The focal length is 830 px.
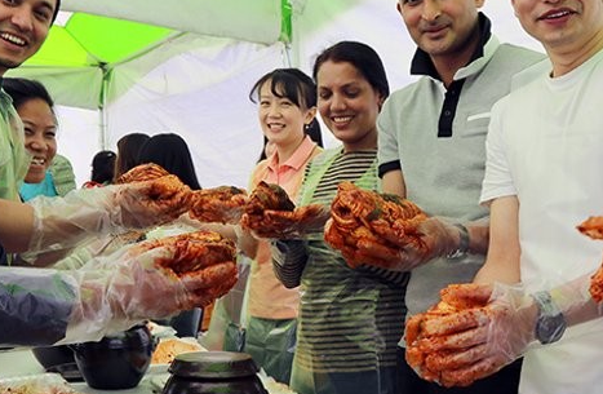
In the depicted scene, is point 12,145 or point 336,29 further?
point 336,29

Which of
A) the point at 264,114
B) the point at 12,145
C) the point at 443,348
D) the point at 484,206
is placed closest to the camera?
the point at 443,348

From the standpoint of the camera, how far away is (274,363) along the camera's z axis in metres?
4.39

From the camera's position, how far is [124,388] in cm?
333

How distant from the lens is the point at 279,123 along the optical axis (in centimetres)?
471

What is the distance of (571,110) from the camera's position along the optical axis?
2258 mm

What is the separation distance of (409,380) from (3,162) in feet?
5.35

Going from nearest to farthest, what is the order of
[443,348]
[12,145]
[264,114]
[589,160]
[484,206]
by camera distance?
1. [443,348]
2. [589,160]
3. [484,206]
4. [12,145]
5. [264,114]

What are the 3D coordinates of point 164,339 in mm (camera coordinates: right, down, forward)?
(-712, 752, 4488)

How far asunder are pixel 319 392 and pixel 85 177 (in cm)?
828

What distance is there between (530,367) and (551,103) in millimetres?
756

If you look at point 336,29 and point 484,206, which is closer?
point 484,206

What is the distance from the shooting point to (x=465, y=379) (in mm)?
1806

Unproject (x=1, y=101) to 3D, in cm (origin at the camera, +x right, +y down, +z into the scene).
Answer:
(-116, -37, 340)

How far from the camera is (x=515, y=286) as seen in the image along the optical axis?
2.07 m

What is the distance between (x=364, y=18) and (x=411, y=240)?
2.57 m

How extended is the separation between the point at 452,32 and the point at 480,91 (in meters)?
0.23

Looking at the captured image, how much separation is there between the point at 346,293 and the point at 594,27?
137 centimetres

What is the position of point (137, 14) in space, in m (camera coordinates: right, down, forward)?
(-1.01, -1.14, 5.36)

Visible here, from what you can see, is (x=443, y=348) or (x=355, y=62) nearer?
(x=443, y=348)

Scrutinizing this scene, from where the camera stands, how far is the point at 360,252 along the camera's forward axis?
2529 millimetres

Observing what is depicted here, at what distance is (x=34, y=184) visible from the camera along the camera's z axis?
602 cm

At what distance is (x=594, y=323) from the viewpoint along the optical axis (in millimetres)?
2096
